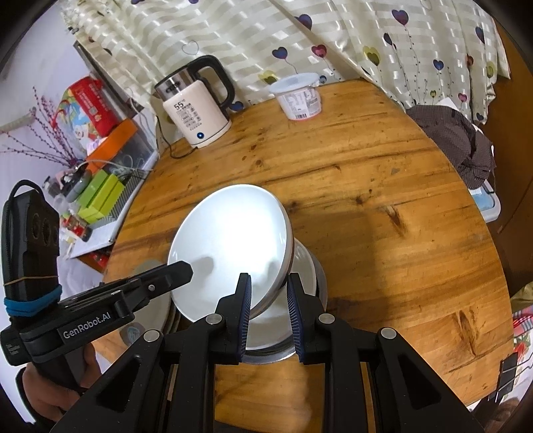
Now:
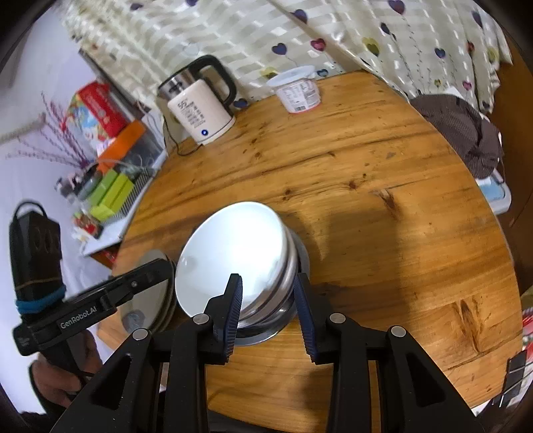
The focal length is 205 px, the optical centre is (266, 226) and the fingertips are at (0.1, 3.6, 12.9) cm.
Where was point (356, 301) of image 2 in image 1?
[366, 314]
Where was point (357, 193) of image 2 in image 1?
[364, 209]
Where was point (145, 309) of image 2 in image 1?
[144, 322]
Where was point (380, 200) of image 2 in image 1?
[386, 217]
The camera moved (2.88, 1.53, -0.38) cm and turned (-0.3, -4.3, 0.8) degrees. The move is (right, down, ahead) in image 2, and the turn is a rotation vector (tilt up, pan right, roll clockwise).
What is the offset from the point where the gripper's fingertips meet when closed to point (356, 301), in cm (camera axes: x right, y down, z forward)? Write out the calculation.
Same point in image 1: (366, 314)
Lens distortion: too large to triangulate
Estimated depth ≈ 16.4 cm
Right of the camera ≈ 8.2 cm
Down from the camera ≈ 6.8 cm
Offset = (right, down, depth) - fingertips = (8.2, 6.8, 16.4) - (0.1, 3.6, 12.9) = (8.1, 3.2, 3.5) cm
Would the fingertips close on that exact spot? no
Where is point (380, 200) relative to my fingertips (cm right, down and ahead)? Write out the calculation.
Same point in image 1: (386, 217)
Lens distortion: too large to triangulate
Estimated depth ≈ 20.7 cm
Right of the camera ≈ 13.0 cm
Down from the camera ≈ -2.9 cm
Offset = (right, down, depth) - fingertips = (13.0, -2.9, 20.7) - (0.1, 3.6, 12.9) = (12.9, -6.5, 7.8) cm
Would the fingertips close on that exact spot? no
